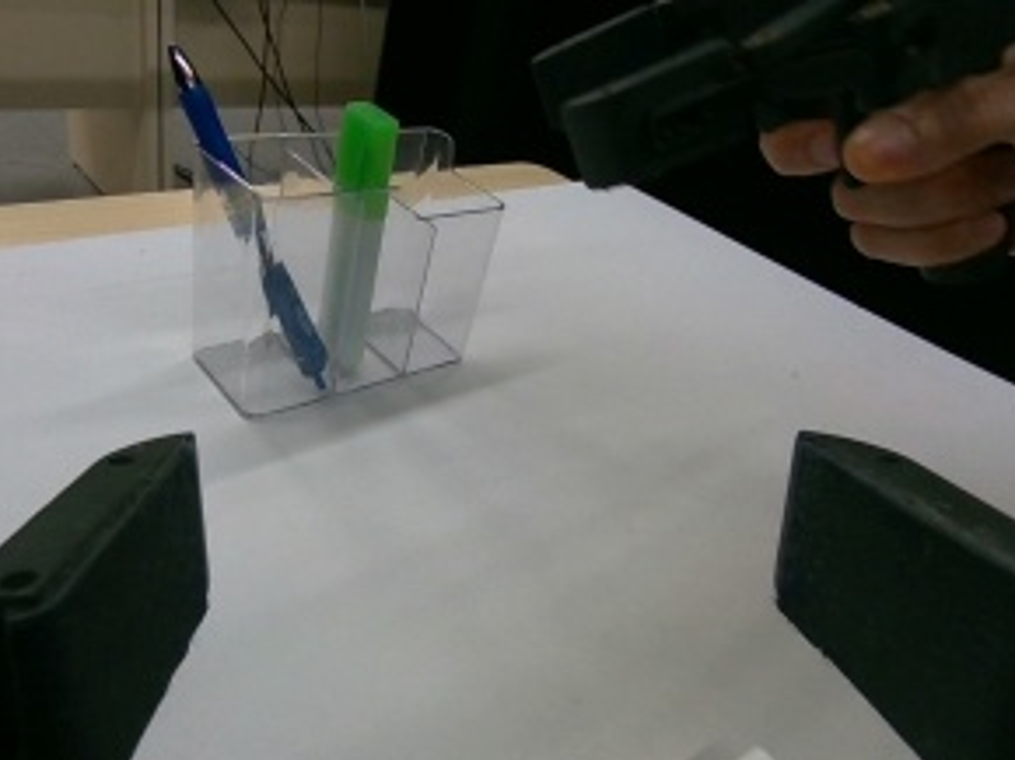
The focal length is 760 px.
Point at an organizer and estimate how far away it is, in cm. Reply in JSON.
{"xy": [292, 236], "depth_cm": 28.4}
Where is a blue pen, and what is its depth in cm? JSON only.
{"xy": [288, 306], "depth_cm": 30.5}
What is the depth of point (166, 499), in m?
0.09
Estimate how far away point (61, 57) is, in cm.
146.3
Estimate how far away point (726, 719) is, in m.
0.25
